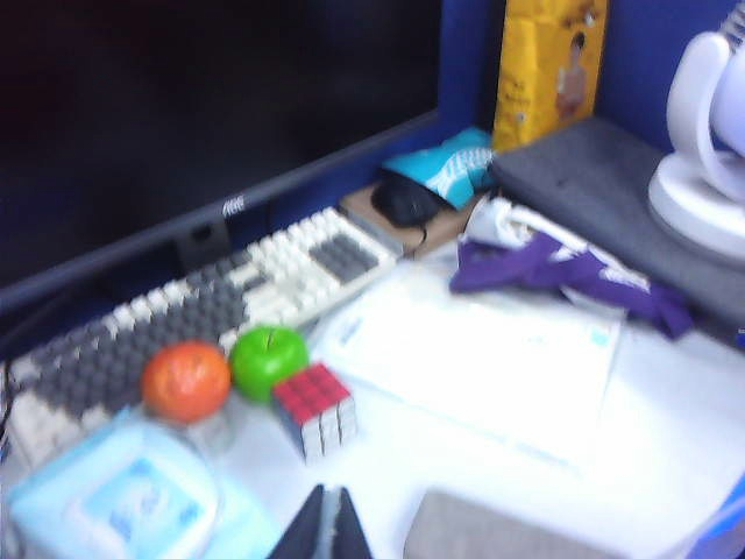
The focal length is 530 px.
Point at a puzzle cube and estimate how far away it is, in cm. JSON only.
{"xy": [314, 404], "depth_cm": 47.4}
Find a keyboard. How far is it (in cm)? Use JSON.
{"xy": [309, 267], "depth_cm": 65.7}
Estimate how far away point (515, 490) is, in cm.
46.2
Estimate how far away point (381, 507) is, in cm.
45.6
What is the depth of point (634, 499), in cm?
45.2
